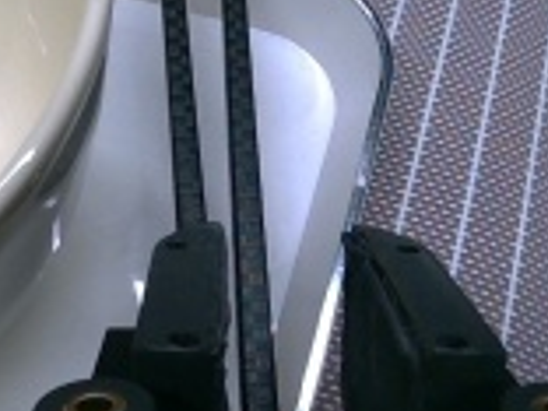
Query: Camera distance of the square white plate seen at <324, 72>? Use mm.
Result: 181 millimeters
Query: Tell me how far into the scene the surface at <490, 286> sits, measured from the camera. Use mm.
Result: 160 millimeters
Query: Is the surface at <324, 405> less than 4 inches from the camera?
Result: nope
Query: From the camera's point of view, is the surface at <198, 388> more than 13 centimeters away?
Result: nope
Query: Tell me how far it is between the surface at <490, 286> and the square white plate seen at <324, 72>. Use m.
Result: 0.062 meters
